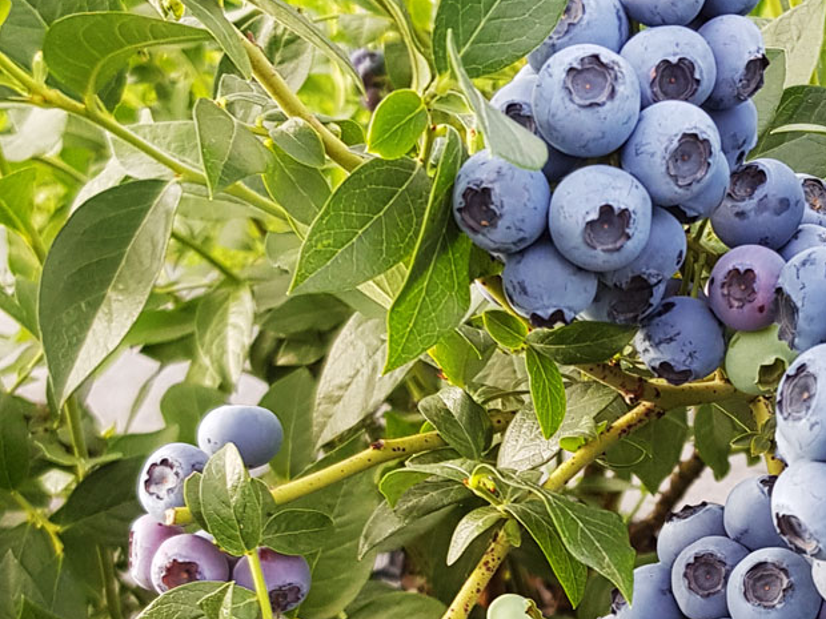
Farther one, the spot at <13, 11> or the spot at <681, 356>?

The spot at <13, 11>

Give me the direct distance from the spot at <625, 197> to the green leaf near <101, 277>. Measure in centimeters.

11.0 cm

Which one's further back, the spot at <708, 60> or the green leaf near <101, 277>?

The green leaf near <101, 277>

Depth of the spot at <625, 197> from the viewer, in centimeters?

21.2 cm

